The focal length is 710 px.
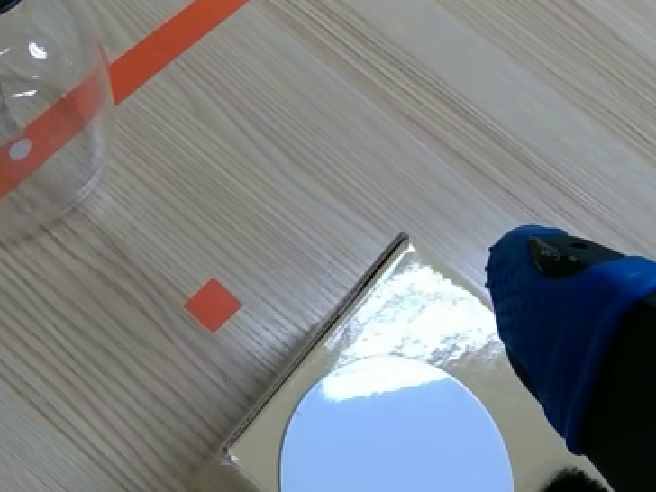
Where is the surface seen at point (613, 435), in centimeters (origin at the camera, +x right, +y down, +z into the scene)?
(3.5, 2.3, 8.9)

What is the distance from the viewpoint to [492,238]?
1.218 ft

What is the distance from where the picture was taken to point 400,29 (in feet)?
1.349

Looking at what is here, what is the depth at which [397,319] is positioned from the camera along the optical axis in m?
0.224

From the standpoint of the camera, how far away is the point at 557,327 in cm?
9.7

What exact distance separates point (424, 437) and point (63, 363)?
6.42 inches

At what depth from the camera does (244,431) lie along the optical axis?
0.654 feet

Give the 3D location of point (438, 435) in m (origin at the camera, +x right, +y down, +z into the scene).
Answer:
(0.032, 0.056, 0.212)

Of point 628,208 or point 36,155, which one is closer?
point 36,155

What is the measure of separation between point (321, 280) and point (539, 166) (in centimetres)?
14.7

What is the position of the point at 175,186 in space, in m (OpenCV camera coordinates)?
(-0.074, -0.029, 0.336)

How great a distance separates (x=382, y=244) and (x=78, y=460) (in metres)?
0.172

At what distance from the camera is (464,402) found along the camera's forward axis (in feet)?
0.714

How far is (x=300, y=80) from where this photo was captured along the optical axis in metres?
0.379

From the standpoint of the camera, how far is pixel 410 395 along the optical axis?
0.215 meters

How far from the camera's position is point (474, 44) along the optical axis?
0.422m

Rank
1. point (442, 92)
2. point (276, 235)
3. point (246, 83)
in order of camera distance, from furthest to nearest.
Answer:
point (442, 92) → point (246, 83) → point (276, 235)

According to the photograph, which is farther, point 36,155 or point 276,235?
point 276,235

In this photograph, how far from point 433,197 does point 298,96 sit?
0.089 metres

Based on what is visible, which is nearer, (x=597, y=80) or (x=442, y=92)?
(x=442, y=92)

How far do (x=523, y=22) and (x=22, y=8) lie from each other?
312 millimetres

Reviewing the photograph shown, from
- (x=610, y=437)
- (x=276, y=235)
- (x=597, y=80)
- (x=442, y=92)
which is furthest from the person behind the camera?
(x=597, y=80)

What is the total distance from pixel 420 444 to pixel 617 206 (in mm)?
246
